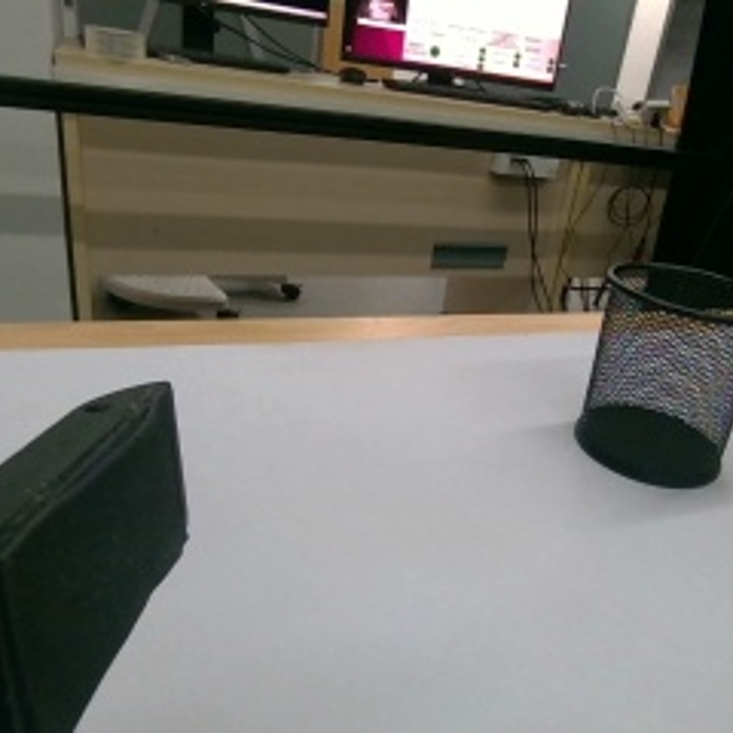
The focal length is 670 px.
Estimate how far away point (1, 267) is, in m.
1.241
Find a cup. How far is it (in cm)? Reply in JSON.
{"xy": [679, 374], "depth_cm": 32.6}
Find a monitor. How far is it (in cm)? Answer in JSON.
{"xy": [459, 35], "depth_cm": 171.3}
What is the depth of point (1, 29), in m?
1.082
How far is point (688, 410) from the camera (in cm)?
33.3
